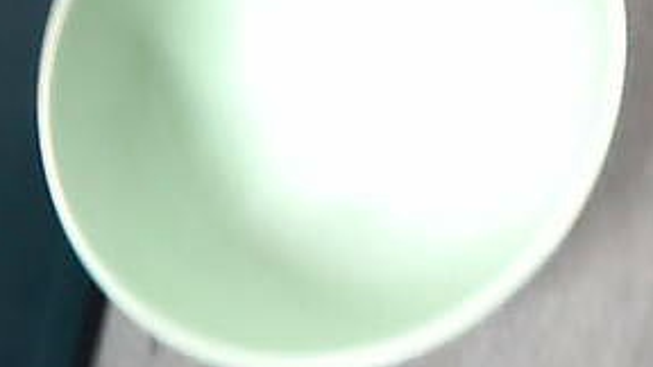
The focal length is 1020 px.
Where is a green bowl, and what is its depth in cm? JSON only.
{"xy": [329, 75], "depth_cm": 28.8}
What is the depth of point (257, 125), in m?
0.290
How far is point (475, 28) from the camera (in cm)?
27.8
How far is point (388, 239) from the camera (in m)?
0.275
